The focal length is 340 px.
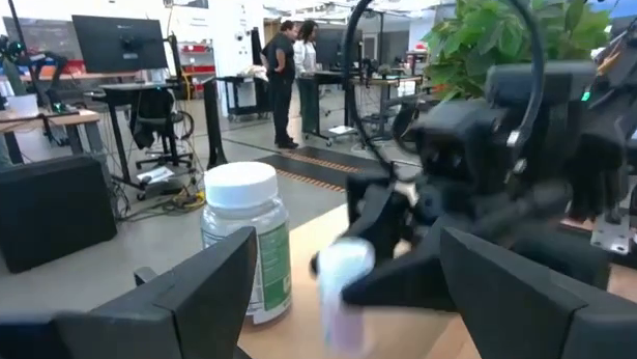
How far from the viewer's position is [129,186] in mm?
3017

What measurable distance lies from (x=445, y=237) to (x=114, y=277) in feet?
7.242

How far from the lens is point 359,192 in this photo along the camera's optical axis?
0.276 metres

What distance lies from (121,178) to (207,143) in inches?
45.71

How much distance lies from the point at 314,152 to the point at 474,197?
396.6 cm

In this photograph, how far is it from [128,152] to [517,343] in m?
3.998

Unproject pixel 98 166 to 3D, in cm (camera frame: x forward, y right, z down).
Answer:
(212.4, -140.2, -8.3)

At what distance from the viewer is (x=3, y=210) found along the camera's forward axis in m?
1.822

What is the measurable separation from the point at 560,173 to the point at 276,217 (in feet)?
0.703

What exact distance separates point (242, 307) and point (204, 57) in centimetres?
582.2

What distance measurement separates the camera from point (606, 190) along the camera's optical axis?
254mm

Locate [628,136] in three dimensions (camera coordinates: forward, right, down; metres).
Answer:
(0.281, 0.262, -0.036)

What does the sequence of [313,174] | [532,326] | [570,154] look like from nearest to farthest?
1. [532,326]
2. [570,154]
3. [313,174]

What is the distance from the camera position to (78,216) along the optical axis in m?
2.092

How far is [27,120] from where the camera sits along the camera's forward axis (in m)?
2.050

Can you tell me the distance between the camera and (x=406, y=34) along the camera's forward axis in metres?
4.914

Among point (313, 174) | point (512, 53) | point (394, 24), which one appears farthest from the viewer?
point (394, 24)

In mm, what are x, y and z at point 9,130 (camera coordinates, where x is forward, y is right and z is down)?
(1982, -1841, -293)

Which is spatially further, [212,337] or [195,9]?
[195,9]

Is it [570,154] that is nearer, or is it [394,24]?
[570,154]

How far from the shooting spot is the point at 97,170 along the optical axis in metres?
2.123

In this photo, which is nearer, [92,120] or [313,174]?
[92,120]

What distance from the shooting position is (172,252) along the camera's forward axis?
2.119m
